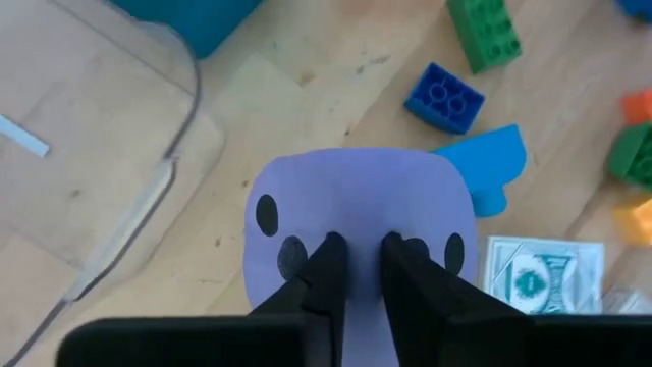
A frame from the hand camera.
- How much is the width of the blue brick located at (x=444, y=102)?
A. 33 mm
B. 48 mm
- B
